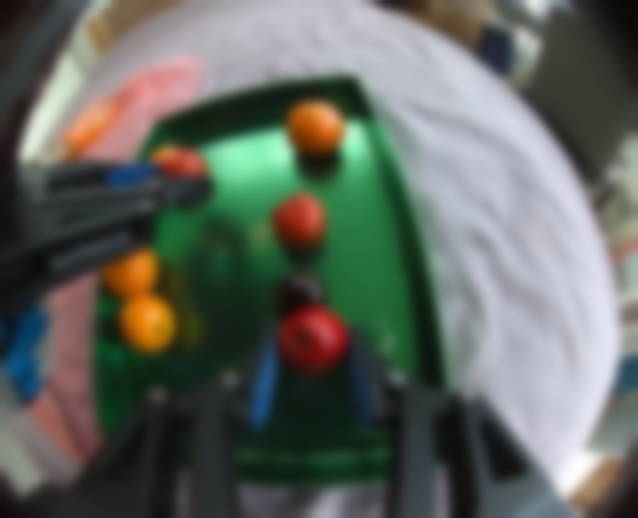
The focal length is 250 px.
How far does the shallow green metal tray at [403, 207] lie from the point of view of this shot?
That's 13.4 centimetres.
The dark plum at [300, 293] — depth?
12.1 centimetres, roughly.
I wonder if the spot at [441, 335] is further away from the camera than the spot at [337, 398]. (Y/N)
N
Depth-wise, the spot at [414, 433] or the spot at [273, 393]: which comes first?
The spot at [414, 433], by the look of it.
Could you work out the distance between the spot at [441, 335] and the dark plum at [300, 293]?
7.1 centimetres
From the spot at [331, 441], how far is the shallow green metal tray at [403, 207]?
It comes to 14.0 centimetres.
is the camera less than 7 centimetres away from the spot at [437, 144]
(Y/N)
N
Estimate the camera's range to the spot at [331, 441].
It's roughly 11.1 centimetres from the lens.
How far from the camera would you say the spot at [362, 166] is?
It's about 17.1 centimetres away.
